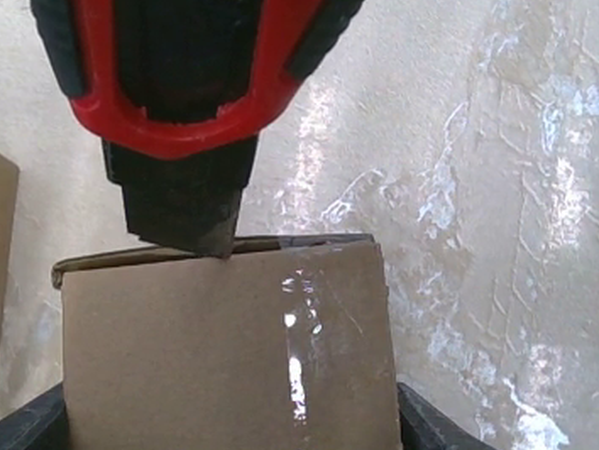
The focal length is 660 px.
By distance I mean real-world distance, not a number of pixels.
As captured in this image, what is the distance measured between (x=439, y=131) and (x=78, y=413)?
0.159 metres

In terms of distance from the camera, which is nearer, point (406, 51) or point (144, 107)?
point (144, 107)

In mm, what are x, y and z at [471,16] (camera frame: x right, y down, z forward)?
(59, -72, 238)

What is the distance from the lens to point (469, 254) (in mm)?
217

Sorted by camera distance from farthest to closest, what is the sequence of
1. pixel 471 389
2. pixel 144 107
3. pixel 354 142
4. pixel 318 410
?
pixel 354 142 → pixel 471 389 → pixel 318 410 → pixel 144 107

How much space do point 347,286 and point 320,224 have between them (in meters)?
0.110

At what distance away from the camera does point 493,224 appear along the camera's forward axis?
21.9 cm

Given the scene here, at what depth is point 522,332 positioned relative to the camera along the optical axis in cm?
21.0

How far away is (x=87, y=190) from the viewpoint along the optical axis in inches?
9.25

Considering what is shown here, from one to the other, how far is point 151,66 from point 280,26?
16mm

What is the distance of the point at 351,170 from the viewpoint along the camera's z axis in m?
0.228

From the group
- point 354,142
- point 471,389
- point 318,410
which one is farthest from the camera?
point 354,142

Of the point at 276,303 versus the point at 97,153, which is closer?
the point at 276,303

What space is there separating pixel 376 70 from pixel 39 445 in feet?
0.574

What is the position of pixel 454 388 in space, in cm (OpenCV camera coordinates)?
(4.9, 5.2, 20.7)

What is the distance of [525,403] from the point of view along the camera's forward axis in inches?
8.03

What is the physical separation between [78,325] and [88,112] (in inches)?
1.97

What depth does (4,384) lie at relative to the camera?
0.722ft

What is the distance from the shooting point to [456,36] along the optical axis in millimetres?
237

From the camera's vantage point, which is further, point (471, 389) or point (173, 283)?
point (471, 389)

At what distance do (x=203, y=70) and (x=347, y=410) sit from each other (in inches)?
2.46

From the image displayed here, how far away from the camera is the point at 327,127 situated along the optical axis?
0.763ft

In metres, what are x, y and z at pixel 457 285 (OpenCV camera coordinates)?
(0.051, 0.020, 0.215)
